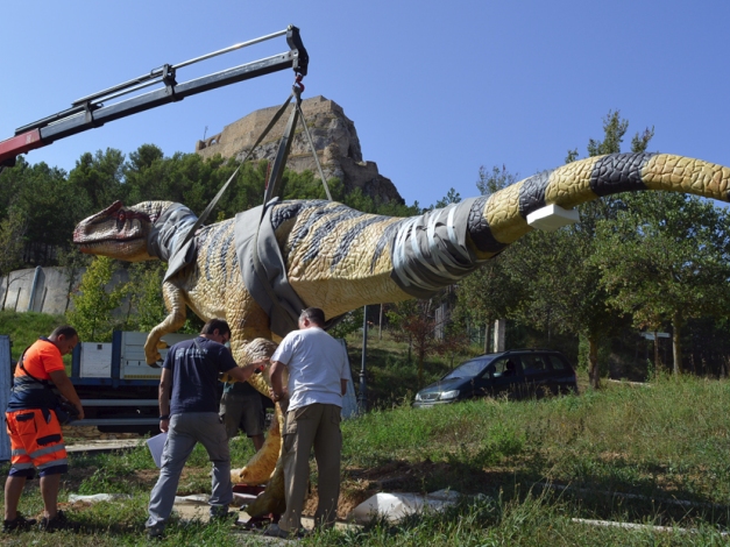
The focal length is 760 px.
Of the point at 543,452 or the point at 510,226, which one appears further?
the point at 543,452

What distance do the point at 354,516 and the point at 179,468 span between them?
4.10 ft

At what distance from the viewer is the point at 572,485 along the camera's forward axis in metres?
5.52

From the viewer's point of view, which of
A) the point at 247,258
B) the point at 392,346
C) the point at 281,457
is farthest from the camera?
the point at 392,346

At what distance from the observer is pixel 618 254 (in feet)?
57.1

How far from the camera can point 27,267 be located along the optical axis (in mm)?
36419

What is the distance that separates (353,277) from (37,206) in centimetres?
3482

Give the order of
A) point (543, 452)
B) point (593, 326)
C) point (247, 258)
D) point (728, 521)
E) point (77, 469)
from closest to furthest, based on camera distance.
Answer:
point (728, 521) < point (247, 258) < point (543, 452) < point (77, 469) < point (593, 326)

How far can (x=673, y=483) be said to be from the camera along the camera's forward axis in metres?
5.71

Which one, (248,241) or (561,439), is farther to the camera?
(561,439)

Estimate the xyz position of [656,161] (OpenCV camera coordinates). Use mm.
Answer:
(1555, -600, 4050)

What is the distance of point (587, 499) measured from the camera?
16.9 ft

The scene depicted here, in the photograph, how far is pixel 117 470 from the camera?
808 cm

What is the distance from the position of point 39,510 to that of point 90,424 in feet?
24.5

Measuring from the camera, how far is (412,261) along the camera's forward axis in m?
4.94

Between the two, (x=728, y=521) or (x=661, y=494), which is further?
(x=661, y=494)

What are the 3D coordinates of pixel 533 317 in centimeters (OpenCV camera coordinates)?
(493, 127, 2217)

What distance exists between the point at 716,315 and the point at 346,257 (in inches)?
562

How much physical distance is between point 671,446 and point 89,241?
19.0 ft

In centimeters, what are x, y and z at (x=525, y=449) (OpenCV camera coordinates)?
(152, 167, 720)

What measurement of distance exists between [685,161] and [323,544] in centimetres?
288

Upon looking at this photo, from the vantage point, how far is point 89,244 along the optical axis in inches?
296

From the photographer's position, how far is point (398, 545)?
4.17 m
